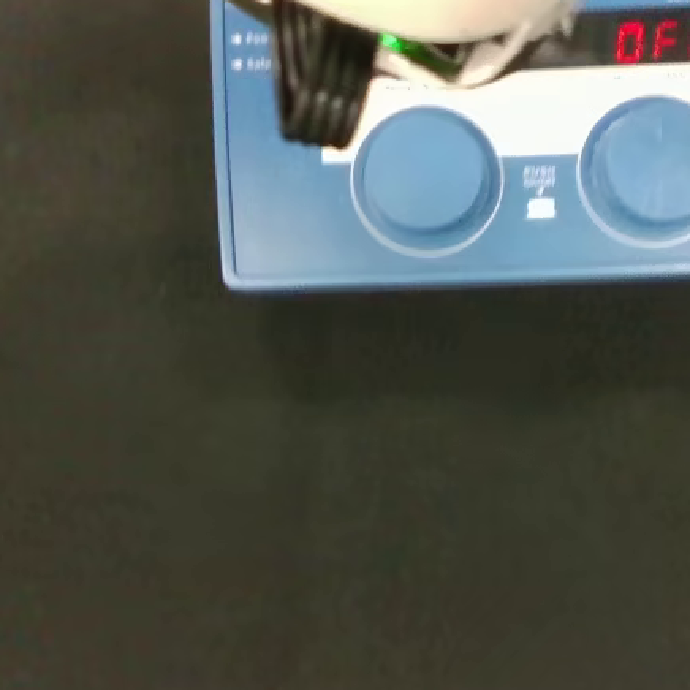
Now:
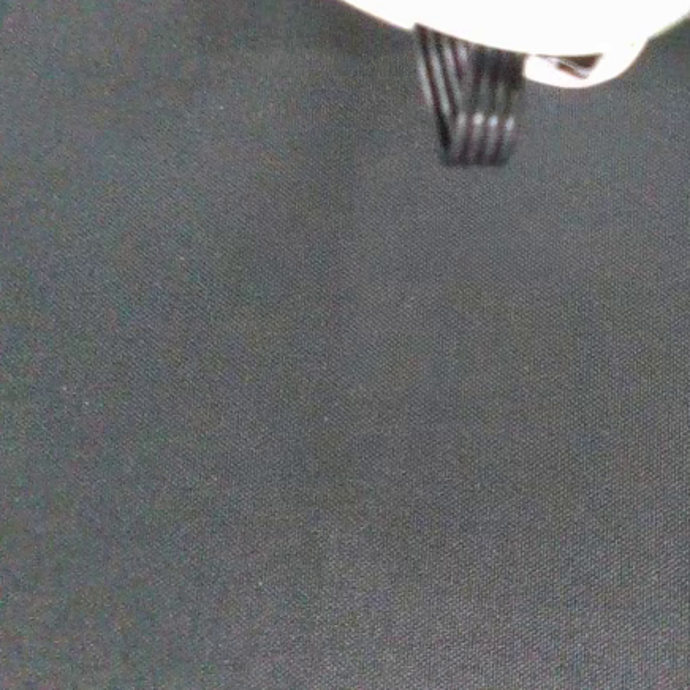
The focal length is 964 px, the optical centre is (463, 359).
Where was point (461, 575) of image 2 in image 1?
out of view
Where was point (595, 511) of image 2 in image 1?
out of view
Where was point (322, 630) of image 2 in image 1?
out of view
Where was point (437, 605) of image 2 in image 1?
out of view
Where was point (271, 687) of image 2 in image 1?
out of view
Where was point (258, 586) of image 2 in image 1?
out of view
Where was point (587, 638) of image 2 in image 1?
out of view
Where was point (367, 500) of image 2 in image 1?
out of view
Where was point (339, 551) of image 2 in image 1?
out of view
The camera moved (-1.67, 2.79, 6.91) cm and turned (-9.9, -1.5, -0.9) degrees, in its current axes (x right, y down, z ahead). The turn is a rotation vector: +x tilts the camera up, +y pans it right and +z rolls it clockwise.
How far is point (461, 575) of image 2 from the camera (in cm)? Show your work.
In image 1: out of view, so can't triangulate
Estimated depth ≈ 19.3 cm
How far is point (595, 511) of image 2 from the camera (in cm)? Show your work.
In image 1: out of view, so can't triangulate
Estimated depth ≈ 19.4 cm
